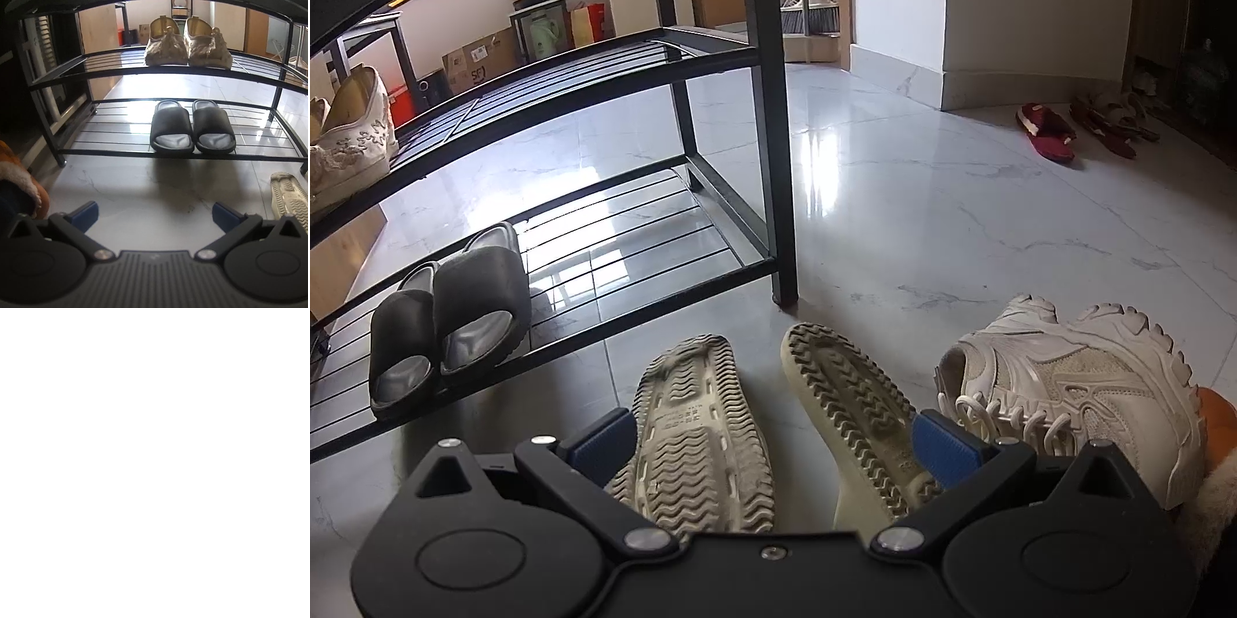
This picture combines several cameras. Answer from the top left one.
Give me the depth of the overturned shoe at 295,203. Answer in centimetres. About 27.3 centimetres.
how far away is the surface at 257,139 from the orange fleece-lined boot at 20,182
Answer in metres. About 0.700 metres.
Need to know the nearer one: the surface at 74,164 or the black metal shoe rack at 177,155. The black metal shoe rack at 177,155.
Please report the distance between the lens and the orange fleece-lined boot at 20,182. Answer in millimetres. About 301 millimetres.
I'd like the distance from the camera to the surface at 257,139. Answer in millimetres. About 531 millimetres.
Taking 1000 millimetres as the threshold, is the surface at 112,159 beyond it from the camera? No.
